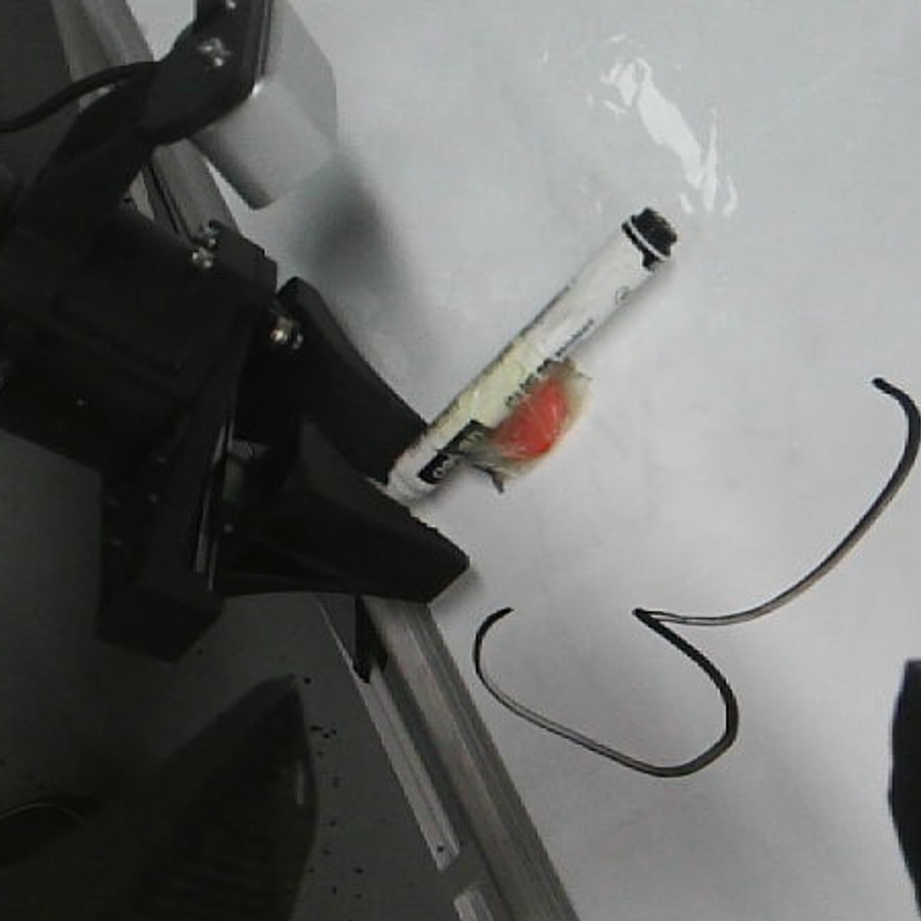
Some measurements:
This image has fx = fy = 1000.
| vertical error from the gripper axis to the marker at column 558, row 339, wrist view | 4 millimeters up |
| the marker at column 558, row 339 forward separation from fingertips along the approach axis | 188 millimeters |
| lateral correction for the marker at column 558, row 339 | left |
